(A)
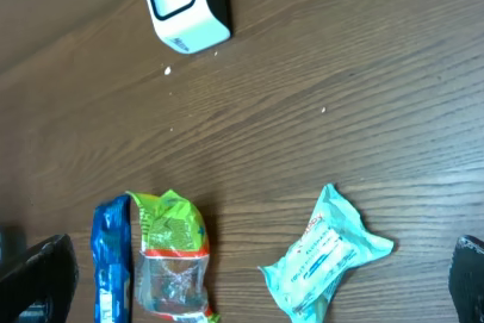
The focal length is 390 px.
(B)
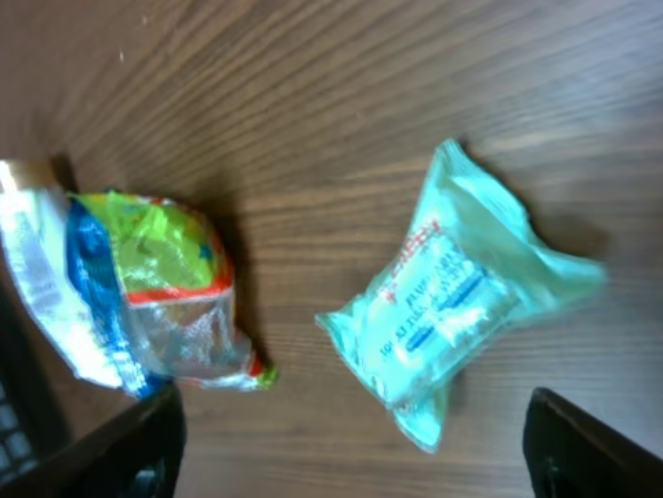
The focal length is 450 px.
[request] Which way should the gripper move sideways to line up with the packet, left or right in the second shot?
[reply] right
